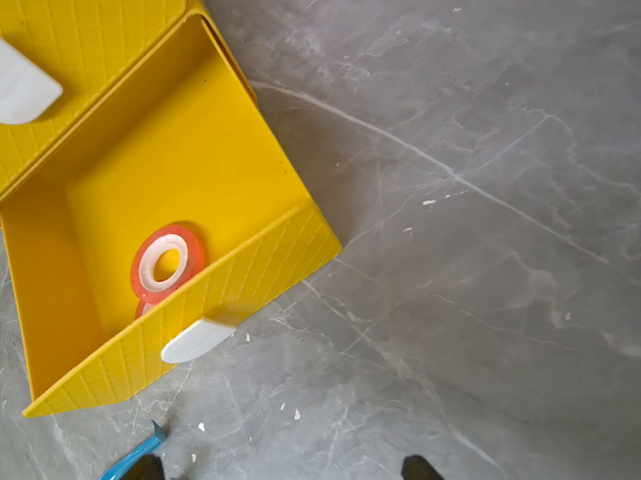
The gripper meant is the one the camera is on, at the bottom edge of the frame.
* **end effector approach offset of the red tape roll at column 169, row 239:** 0.157 metres
* **jaw tip to the yellow plastic drawer at column 172, row 153 distance:** 0.234 metres
* **left-right and up-down from the gripper's centerline to the red tape roll at column 169, row 239:** 0.076 metres left; 0.012 metres up
